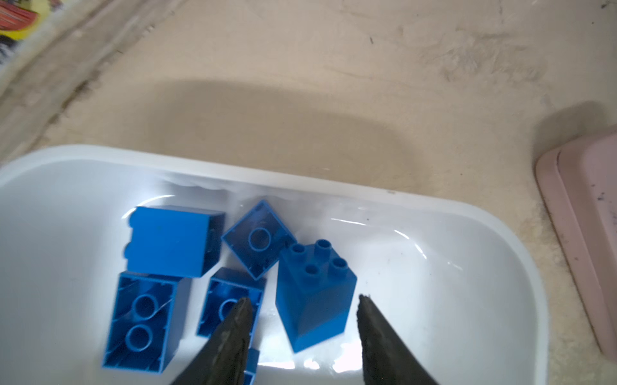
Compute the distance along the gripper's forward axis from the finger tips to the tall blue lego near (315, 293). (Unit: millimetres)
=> 5 mm
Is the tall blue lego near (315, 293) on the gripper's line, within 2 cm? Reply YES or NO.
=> YES
